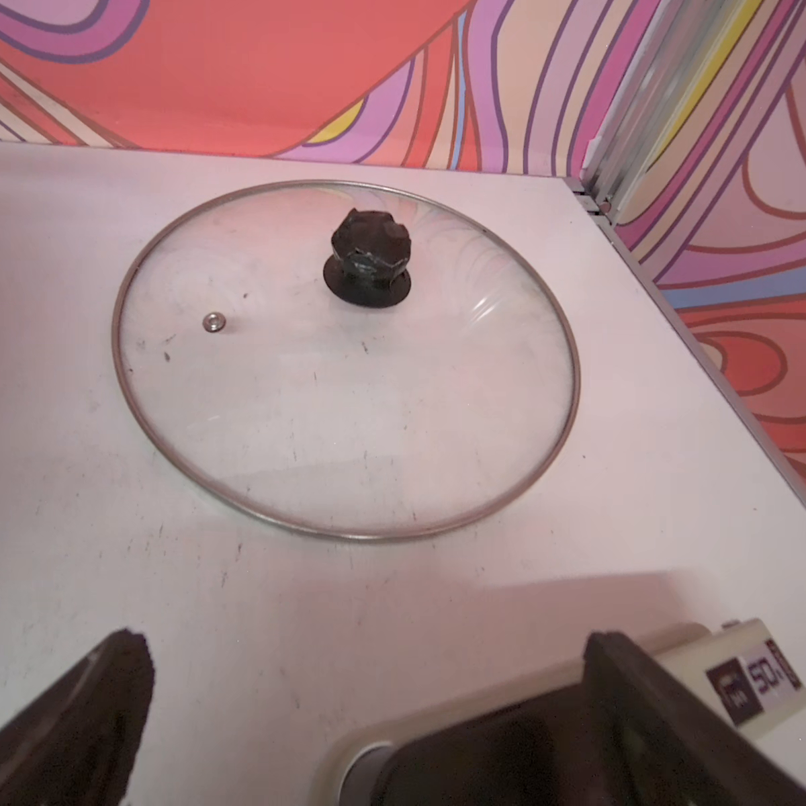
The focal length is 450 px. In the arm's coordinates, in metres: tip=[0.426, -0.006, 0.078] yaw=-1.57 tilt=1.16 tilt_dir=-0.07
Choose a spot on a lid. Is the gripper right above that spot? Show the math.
Lid: at (346, 350)
Going straight down, the gripper lands at: (349, 711)
Gap right in the image ≈ -0.010 m
Gap up in the image ≈ 0.149 m
Image right, in the arm's axes = (cos(yaw), sin(yaw)) = (cos(-1.57), sin(-1.57)) = (0.001, -1.000)
Image up, in the arm's axes = (-sin(yaw), cos(yaw)) = (1.000, 0.001)
Move = gap right * image right + gap up * image up = -0.010 * (0.001, -1.000) + 0.149 * (1.000, 0.001) = (0.149, 0.010) m
Target = tip + move = (0.426, -0.006) + (0.149, 0.010) = (0.575, 0.004) m
Distance to move = sqrt(0.149^2 + 0.010^2) = 0.149 m
Lined up (within 0.02 m)? 0.149 >= 0.02, so no
